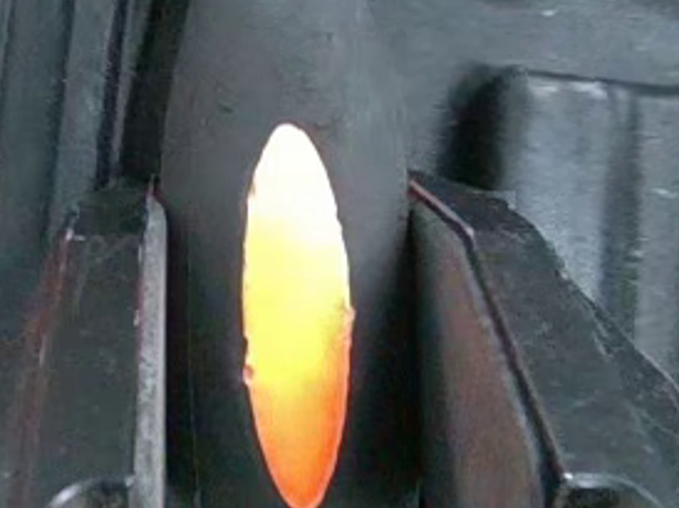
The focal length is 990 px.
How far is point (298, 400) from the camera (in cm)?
7.8
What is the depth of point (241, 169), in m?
0.08
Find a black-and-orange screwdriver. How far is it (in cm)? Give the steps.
Position in the image: (286, 276)
Opposite edges: (167, 115), (400, 109)
Apparent span = sqrt((400 - 167)^2 + (115 - 109)^2) = 233 px
True span: about 2.0 cm
Distance from the camera = focal length * true span / apparent span = 990 * 2.0 / 233 = 8.5 cm
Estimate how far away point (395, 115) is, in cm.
8.4
